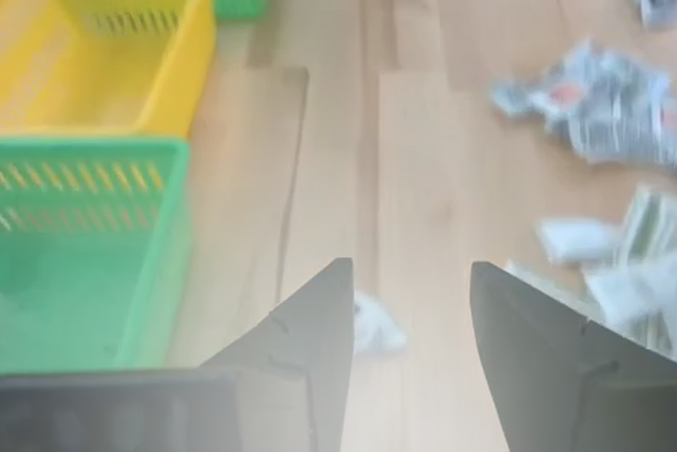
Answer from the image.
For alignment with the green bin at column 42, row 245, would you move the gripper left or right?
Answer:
Left
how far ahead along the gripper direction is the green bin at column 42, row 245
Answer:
3.7 inches
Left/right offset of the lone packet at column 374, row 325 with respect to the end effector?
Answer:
Left by 0.4 inches
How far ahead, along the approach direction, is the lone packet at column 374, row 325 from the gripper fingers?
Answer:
2.7 inches
